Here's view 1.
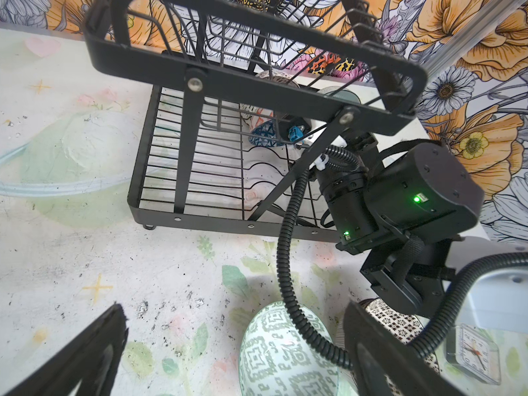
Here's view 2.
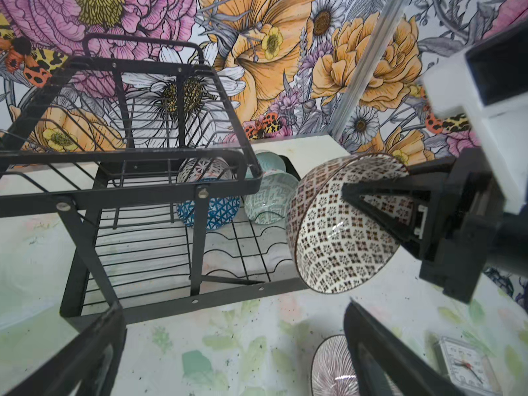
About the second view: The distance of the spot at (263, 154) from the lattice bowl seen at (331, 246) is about 27 cm.
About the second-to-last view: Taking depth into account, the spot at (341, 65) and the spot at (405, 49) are 17 cm apart.
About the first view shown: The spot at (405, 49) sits 65 cm from the camera.
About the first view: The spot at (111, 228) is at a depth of 28 cm.
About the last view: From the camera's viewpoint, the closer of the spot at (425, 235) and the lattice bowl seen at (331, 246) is the spot at (425, 235).
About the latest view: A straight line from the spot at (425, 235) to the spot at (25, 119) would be 35 cm long.
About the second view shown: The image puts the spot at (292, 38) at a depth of 56 cm.
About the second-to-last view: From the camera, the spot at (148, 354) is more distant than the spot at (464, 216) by 6 cm.
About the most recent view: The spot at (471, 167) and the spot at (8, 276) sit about 56 cm from each other.
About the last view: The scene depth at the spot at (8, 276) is 29 cm.
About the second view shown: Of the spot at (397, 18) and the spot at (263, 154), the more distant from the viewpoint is the spot at (397, 18).
